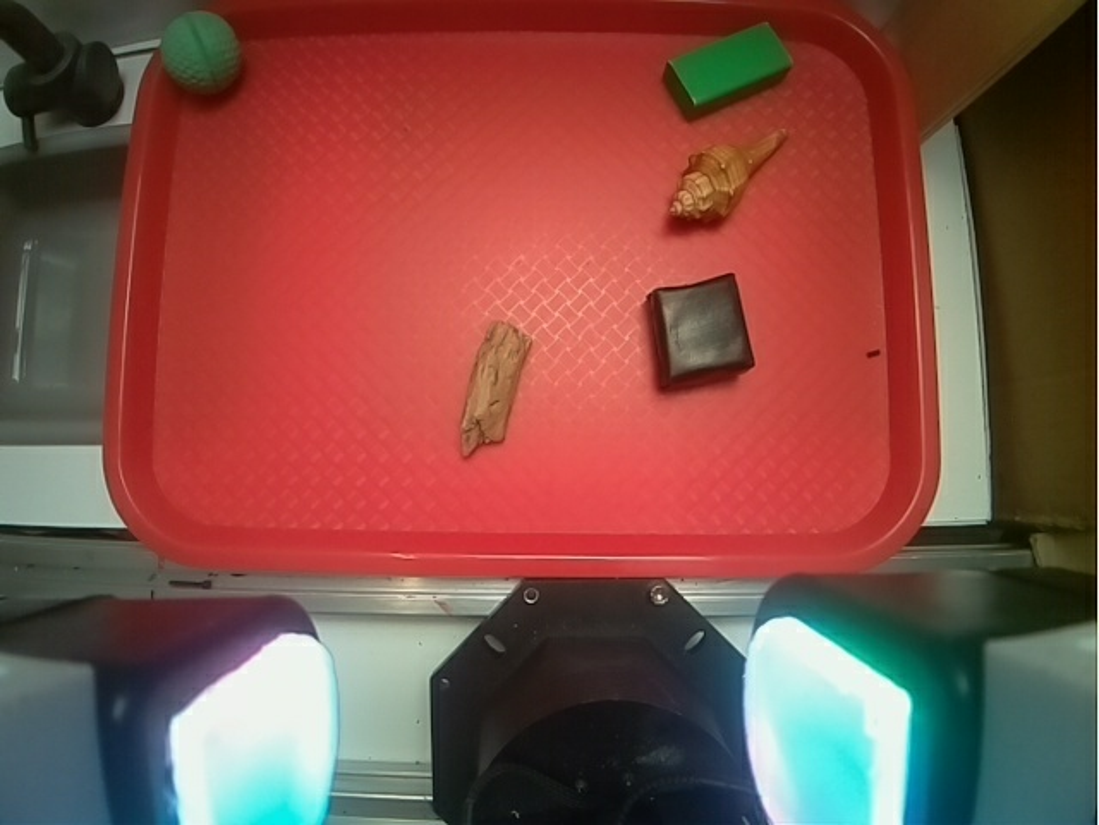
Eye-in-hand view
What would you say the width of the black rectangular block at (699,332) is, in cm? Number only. 4.2
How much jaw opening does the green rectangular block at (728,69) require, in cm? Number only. 3.1
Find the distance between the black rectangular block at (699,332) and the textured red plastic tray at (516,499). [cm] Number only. 11.3
